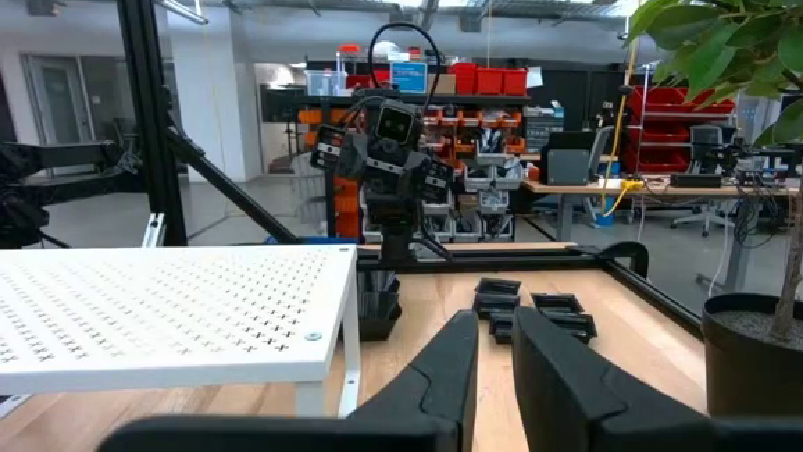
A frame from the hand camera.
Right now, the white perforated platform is two hundred fifty-five millimetres from the gripper tips.
